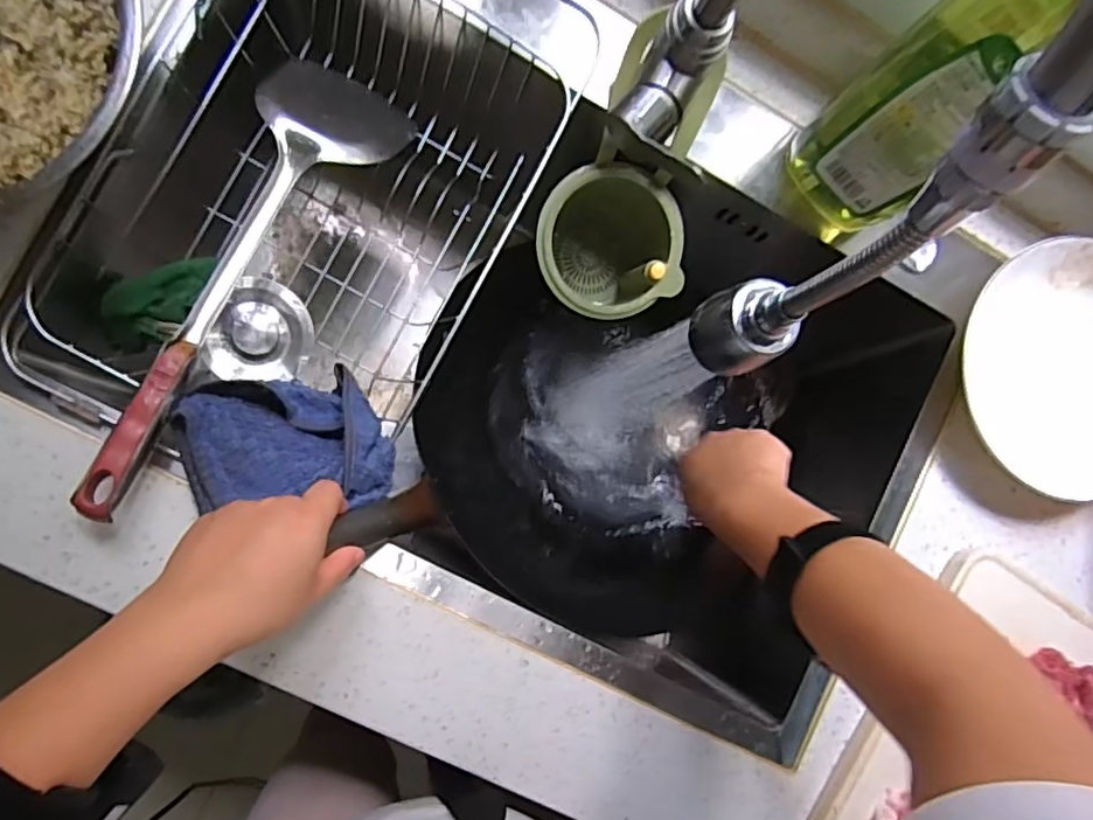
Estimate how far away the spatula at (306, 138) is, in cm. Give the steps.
Edges: (388, 99), (70, 501)
Real size ≈ 35.1 cm
Size in the image = √((388 - 70)² + (501 - 99)²) = 513 px
Focal length ≈ 650 px
Depth = focal length · real size / size in the image = 650 · 35.1 / 513 = 44.5 cm
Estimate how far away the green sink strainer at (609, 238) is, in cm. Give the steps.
Edges: (609, 131), (609, 321)
Real size ≈ 16.4 cm
Size in the image = 321 - 131 = 190 px
Depth = focal length · real size / size in the image = 650 · 16.4 / 190 = 56.1 cm
